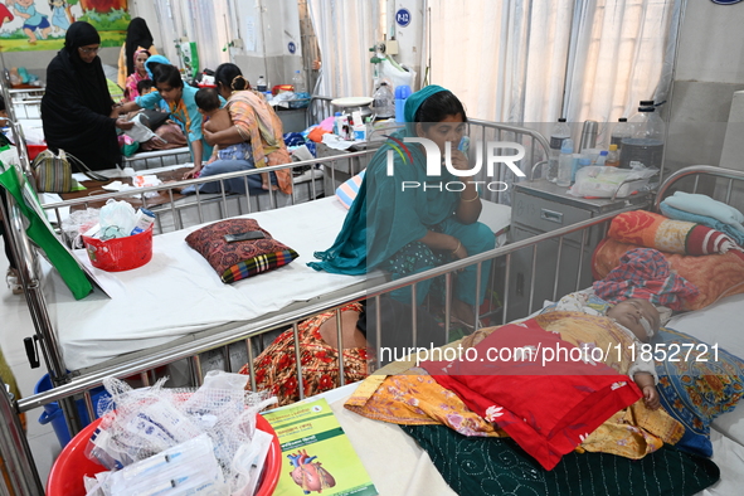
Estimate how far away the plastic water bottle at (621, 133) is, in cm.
297.5
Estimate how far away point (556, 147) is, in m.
3.066
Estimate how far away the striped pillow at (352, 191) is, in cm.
362.5
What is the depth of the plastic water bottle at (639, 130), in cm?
282.0
